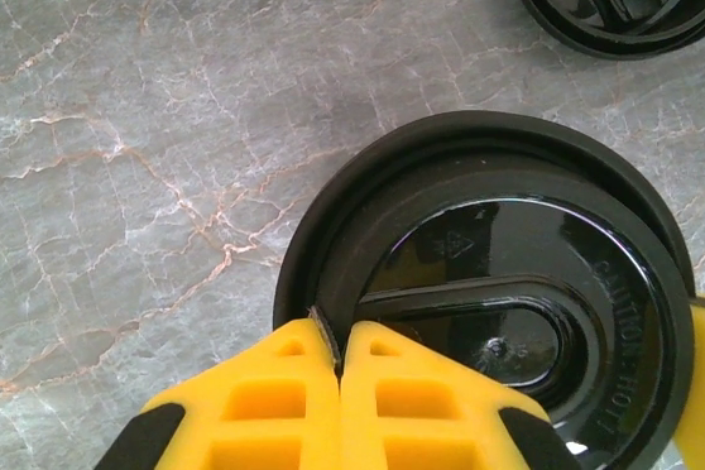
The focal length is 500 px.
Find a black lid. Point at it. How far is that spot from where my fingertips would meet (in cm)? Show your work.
Where the fingertips would meet: at (341, 351), depth ≈ 9.4 cm
Black lid: at (494, 235), depth ≈ 9.2 cm
Ahead = object depth − fingertip depth = 9.2 − 9.4 = -0.2 cm
Right of the fingertips ≈ 2.8 cm
Down from the fingertips ≈ -2.2 cm
Total distance = √(ahead² + right² + down²) = √((-0.2)² + 2.8² + (-2.2)²) = 3.6 cm
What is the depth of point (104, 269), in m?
0.223
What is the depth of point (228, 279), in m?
0.222
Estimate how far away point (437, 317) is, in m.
0.094
